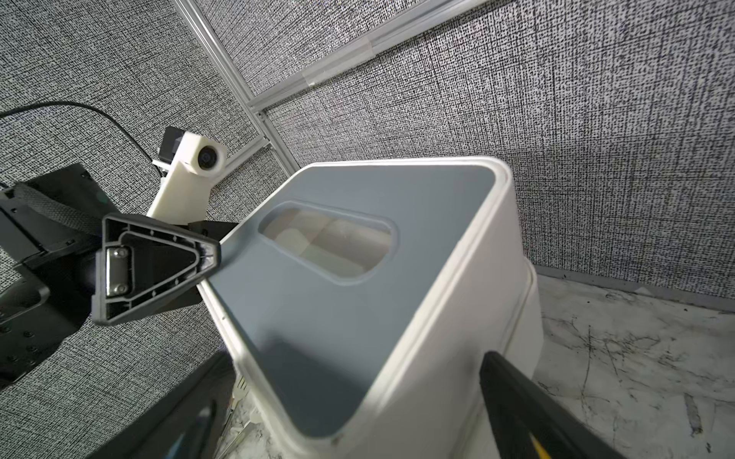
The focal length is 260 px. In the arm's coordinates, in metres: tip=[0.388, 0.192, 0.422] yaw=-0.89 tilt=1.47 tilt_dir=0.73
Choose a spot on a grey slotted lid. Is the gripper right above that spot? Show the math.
Grey slotted lid: pixel (357, 277)
Where the gripper would land: (359, 369)
Gap right in the image: about 0.006 m
Gap up in the image: about 0.028 m
Image right, in the arm's axes = (cos(yaw), sin(yaw)) = (cos(-0.89), sin(-0.89)) = (0.629, -0.777)
Image up, in the arm's axes = (-sin(yaw), cos(yaw)) = (0.777, 0.629)
Move = gap right * image right + gap up * image up = 0.006 * (0.629, -0.777) + 0.028 * (0.777, 0.629) = (0.026, 0.013) m
New position = tip + move = (0.388, 0.192) + (0.026, 0.013) = (0.414, 0.205) m
Length of the move = sqrt(0.026^2 + 0.013^2) = 0.029 m
Lined up (within 0.02 m)? 0.029 >= 0.02, so no
